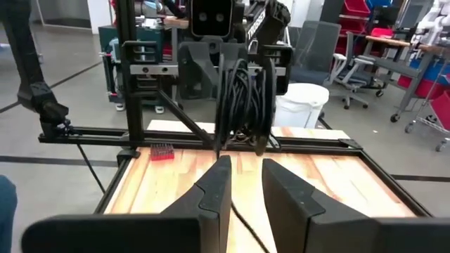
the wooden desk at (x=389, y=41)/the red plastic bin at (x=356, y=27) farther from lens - The red plastic bin
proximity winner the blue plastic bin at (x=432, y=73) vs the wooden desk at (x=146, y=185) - The wooden desk
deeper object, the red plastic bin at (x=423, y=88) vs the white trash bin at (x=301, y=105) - The red plastic bin
